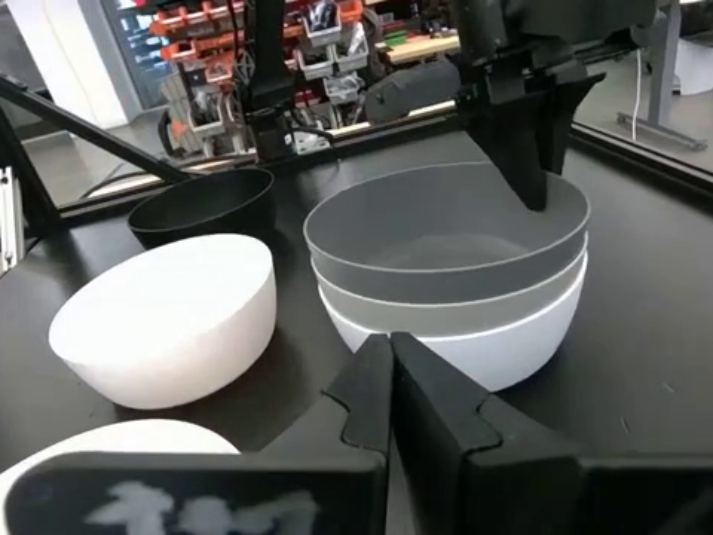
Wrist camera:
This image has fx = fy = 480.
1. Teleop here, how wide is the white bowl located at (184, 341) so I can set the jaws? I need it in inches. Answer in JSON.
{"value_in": 5.3}
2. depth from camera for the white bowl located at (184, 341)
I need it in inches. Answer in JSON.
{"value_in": 10.8}
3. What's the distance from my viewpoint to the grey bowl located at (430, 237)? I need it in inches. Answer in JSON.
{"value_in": 13.9}
